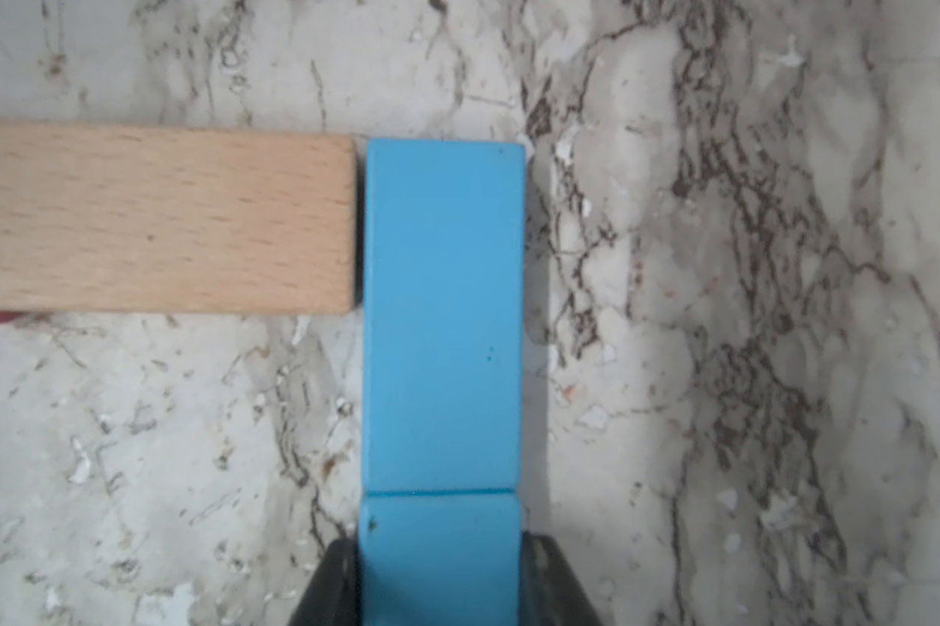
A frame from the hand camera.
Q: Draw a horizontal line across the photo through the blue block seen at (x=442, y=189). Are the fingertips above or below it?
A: below
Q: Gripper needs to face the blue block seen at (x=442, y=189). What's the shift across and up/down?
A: right by 0.2 centimetres, up by 6.2 centimetres
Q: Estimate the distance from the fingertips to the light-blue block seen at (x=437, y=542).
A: about 1.2 centimetres
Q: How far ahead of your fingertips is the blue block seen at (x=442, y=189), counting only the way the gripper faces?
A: about 2.3 centimetres
